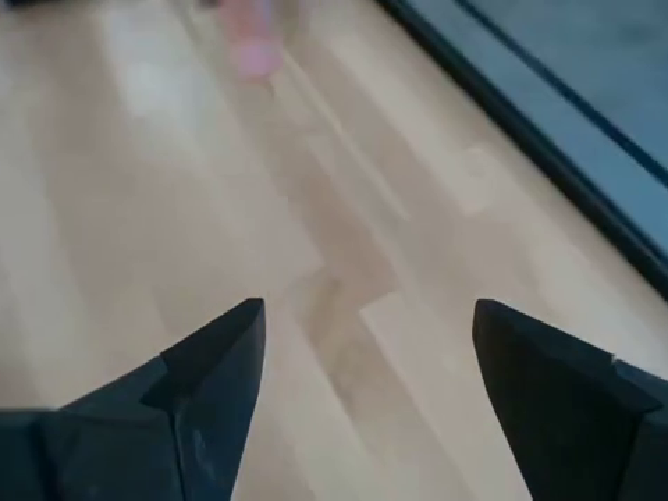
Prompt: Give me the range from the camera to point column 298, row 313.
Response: 36.0cm

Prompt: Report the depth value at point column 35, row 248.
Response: 37.0cm

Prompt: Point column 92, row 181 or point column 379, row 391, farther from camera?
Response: point column 92, row 181

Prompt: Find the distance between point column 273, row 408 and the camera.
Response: 32.3cm

